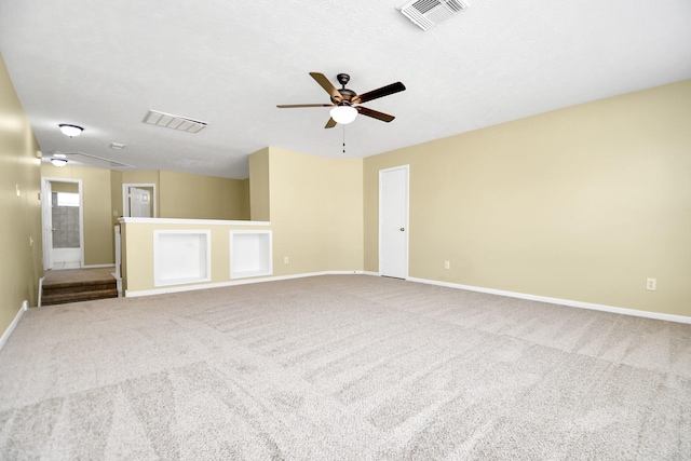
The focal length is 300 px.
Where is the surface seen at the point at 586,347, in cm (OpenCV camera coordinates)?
(201, 97, 246)

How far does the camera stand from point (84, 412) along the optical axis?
154 cm

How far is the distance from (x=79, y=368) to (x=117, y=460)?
1.24 metres

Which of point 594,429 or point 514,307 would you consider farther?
point 514,307

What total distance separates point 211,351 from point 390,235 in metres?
4.27

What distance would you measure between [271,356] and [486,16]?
9.93ft

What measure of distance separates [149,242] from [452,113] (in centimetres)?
479

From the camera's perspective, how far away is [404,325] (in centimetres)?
299

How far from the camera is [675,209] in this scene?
123 inches

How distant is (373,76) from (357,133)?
1.85 metres

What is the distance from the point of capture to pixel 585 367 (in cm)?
209

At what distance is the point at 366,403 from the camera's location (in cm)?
164

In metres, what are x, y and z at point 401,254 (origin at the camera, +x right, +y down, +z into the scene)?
(1.10, 0.47, 5.83)

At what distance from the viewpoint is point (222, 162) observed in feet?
22.5

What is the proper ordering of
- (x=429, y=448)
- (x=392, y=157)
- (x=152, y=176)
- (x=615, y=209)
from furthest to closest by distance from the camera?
1. (x=152, y=176)
2. (x=392, y=157)
3. (x=615, y=209)
4. (x=429, y=448)

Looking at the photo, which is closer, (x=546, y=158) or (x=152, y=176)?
(x=546, y=158)

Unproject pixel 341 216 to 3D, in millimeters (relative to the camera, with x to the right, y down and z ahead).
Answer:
(-84, -310, 6543)

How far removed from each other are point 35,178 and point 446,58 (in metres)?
6.31

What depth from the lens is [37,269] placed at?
15.9ft

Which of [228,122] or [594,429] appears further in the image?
[228,122]

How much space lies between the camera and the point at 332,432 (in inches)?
54.9

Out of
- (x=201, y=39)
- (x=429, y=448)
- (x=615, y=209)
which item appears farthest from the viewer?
(x=615, y=209)

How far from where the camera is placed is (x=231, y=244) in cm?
532
